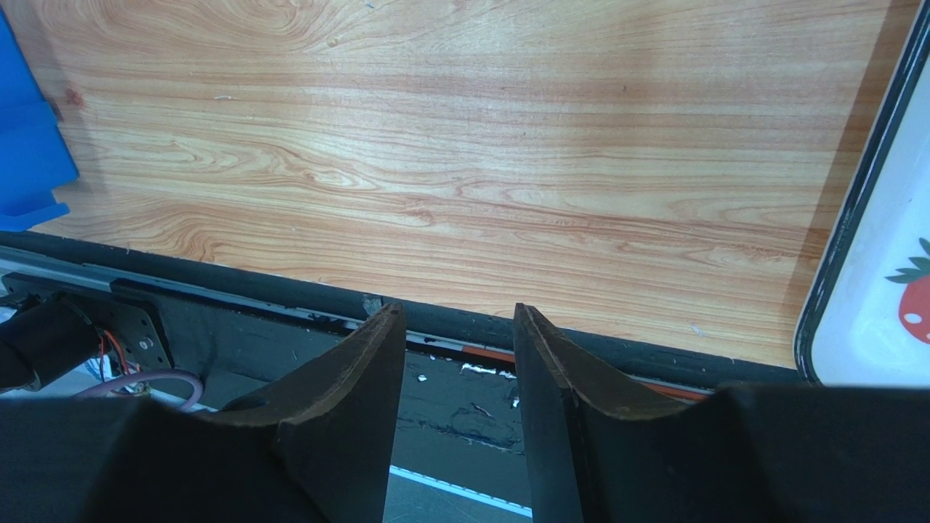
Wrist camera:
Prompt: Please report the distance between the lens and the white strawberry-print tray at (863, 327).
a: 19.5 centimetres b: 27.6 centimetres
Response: a

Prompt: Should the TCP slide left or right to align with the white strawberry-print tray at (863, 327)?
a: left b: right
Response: b

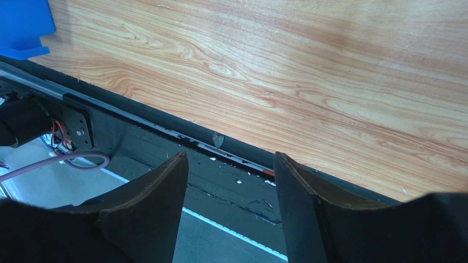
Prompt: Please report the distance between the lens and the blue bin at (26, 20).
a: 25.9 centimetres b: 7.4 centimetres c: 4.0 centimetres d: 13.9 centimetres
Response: a

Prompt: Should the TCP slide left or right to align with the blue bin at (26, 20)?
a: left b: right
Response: a

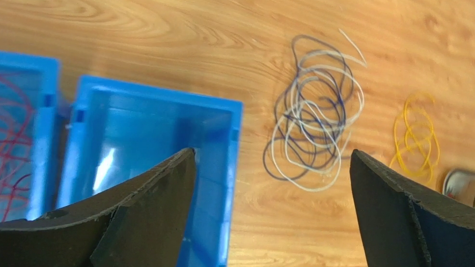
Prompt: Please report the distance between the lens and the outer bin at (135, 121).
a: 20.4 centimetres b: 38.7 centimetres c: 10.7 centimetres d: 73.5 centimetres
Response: b

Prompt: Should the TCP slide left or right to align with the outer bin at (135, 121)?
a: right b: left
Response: b

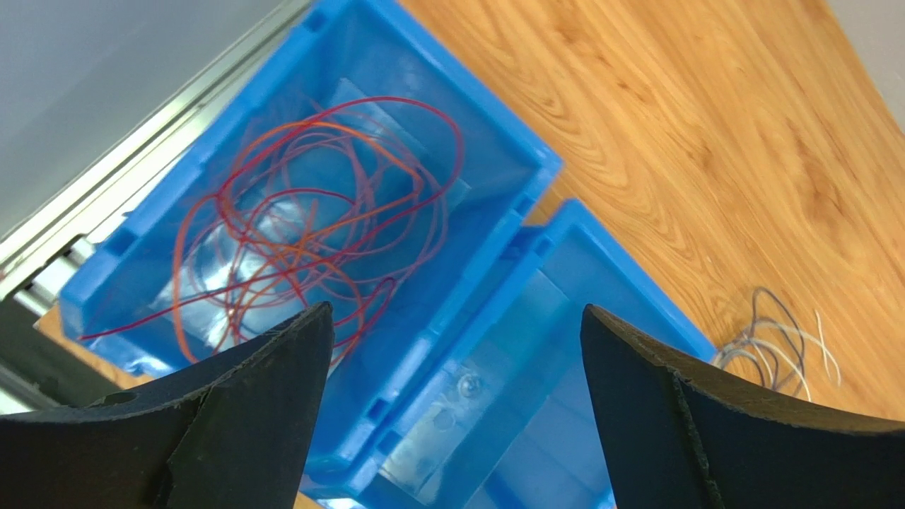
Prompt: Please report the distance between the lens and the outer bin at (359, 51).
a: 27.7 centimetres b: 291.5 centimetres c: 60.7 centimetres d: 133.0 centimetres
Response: a

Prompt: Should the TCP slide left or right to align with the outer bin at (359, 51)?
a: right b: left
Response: b

